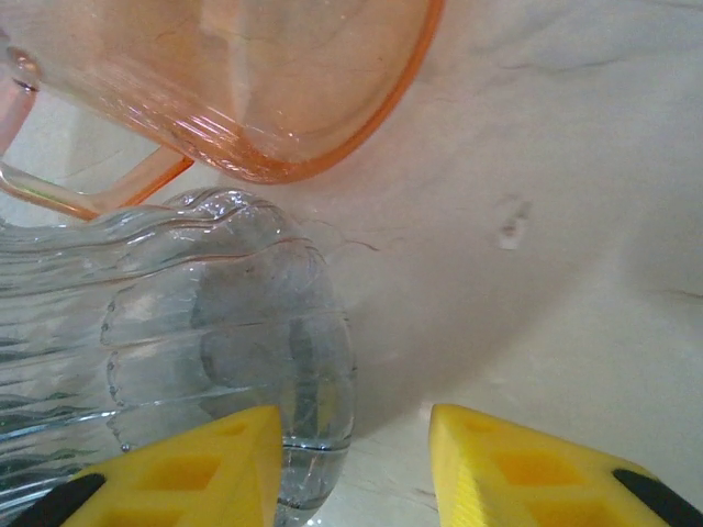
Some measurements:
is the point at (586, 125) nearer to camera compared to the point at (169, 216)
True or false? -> True
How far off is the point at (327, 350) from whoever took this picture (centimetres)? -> 13.0
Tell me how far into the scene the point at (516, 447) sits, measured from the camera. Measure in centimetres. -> 7.1
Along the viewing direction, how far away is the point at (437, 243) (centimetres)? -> 11.0
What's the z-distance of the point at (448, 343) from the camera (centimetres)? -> 10.8
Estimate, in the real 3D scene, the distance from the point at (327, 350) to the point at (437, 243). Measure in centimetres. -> 4.7
